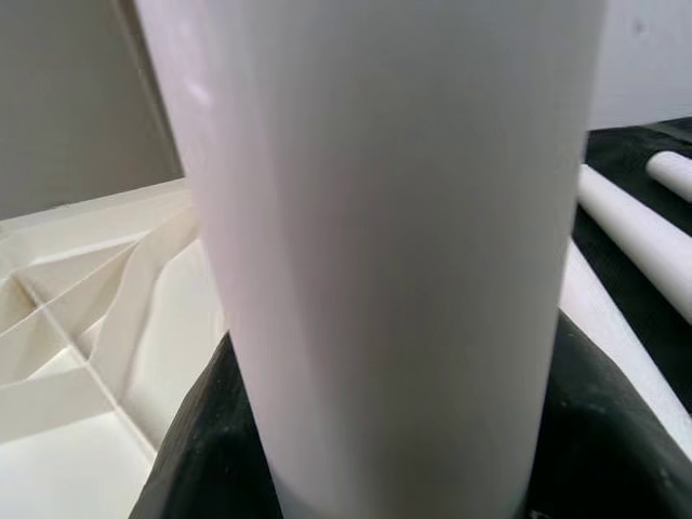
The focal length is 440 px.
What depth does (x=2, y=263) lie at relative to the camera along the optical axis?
27.2 centimetres

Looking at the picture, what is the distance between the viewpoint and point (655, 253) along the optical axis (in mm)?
263

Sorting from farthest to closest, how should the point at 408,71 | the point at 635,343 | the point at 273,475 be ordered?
1. the point at 635,343
2. the point at 273,475
3. the point at 408,71

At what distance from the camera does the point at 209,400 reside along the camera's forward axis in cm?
6.1

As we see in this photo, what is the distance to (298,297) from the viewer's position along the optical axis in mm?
52

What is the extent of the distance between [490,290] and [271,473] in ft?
0.129

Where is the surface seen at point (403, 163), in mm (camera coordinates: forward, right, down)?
(45, 6, -9)

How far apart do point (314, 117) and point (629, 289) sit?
27.9cm

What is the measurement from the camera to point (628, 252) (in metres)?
0.283

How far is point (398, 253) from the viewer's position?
49 mm

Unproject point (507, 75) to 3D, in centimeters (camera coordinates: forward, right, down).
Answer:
(4.3, 1.6, -1.8)

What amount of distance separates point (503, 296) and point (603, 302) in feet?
0.630

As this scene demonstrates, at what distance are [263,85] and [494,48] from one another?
0.074 ft

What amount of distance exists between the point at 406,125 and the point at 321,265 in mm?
18

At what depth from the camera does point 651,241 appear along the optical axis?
0.898 feet

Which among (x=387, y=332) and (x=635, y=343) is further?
(x=635, y=343)

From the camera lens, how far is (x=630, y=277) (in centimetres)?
27.0

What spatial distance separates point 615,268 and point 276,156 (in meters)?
0.296

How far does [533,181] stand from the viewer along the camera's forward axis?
0.161 ft

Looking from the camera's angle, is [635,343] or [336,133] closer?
[336,133]

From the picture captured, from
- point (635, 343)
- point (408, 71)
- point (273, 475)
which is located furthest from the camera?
point (635, 343)

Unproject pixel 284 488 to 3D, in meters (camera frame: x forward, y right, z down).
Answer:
(0.061, -0.009, 0.032)
